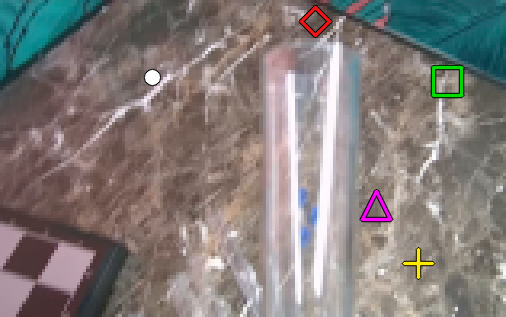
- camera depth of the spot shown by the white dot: 416 mm
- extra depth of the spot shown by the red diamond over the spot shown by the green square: 63 mm
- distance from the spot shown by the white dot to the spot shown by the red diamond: 250 mm
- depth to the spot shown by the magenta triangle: 318 mm
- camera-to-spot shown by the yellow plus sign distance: 284 mm
